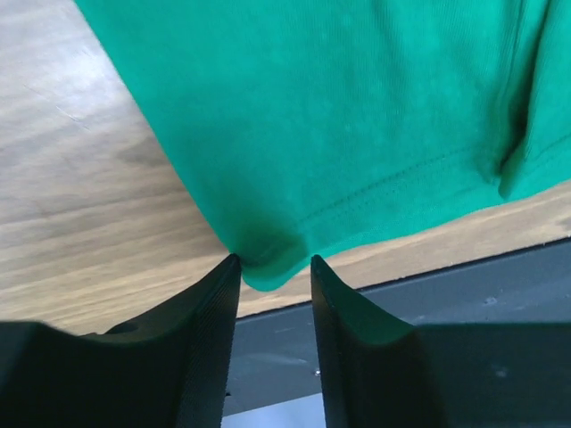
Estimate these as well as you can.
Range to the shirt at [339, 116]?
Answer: 121 mm
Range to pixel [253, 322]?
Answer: 201 mm
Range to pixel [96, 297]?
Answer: 162 mm
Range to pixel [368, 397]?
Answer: 53 mm
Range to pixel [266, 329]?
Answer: 208 mm
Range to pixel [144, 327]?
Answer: 73 mm
